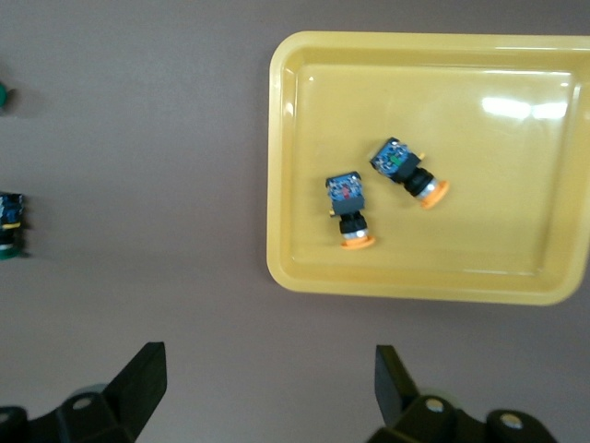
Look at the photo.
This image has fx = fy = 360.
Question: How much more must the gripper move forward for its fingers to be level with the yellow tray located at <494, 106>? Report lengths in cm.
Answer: 21.9 cm forward.

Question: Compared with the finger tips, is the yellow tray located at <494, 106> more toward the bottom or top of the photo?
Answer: The yellow tray located at <494, 106> is nearer the top of the photo than the finger tips.

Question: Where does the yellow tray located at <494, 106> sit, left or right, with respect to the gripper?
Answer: Looks like right.

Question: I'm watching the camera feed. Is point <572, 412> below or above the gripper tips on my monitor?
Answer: Point <572, 412> appears below the gripper tips in the photo.

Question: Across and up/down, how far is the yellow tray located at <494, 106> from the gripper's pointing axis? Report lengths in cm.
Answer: Shift 21.7 cm right and 15.5 cm up.

